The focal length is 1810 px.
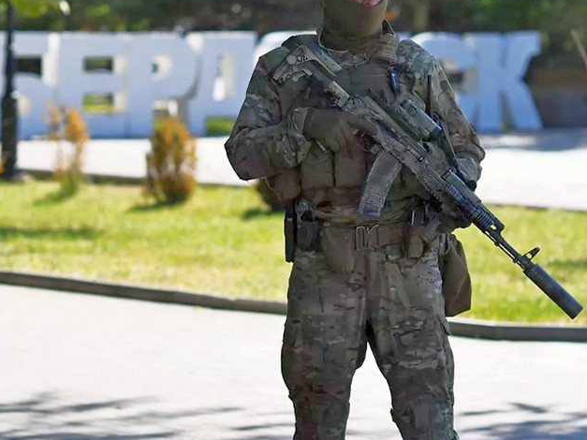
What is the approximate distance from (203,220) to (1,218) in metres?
2.13

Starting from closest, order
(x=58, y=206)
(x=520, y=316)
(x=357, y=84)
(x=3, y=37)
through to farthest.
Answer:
(x=357, y=84) < (x=520, y=316) < (x=58, y=206) < (x=3, y=37)

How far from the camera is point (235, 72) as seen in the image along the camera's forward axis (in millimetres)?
34429

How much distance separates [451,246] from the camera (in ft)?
20.0

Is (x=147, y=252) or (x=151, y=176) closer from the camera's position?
(x=147, y=252)

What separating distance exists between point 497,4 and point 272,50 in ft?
132

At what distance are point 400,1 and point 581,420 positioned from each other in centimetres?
3366

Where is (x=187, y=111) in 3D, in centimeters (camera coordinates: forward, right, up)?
(3353, -196, 200)

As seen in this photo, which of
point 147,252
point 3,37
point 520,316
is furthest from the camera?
point 3,37

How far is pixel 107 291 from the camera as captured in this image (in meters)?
14.0

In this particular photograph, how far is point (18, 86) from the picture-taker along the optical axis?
32018 mm

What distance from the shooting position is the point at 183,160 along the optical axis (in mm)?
20574

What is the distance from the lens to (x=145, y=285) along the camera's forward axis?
1389cm

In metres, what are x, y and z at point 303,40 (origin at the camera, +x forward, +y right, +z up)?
(5.93, 0.03, 0.59)

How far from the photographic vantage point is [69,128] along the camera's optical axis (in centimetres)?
2183

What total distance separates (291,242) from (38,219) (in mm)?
13237

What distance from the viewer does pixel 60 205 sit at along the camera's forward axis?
20622 millimetres

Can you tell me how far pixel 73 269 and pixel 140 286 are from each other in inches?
44.4

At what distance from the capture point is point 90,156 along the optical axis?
1070 inches

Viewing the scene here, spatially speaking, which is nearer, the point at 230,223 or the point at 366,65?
the point at 366,65

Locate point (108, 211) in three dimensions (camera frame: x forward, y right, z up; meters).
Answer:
(20.05, -2.06, 0.10)

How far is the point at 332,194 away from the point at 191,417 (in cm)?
360
